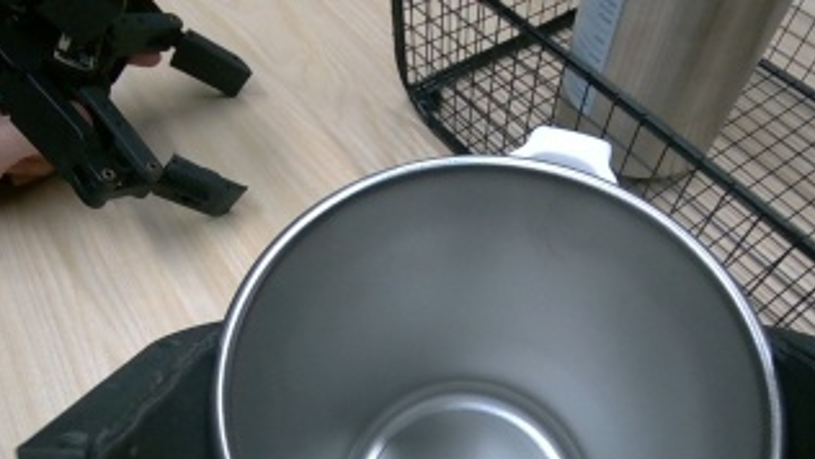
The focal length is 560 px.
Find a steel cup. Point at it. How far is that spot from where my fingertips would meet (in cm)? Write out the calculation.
Where the fingertips would meet: at (481, 341), depth: about 11.2 cm
Steel cup: at (499, 413), depth: about 11.9 cm
Forward = object depth - fingertip depth = 11.9 - 11.2 = 0.7 cm
Right of the fingertips: about 0.4 cm
Down from the fingertips: about 1.6 cm
Total distance = sqrt(forward^2 + right^2 + down^2) = sqrt(0.7^2 + 0.4^2 + 1.6^2) = 1.8 cm
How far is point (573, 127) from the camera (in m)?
0.296
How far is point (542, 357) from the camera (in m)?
0.113
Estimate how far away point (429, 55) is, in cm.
36.4
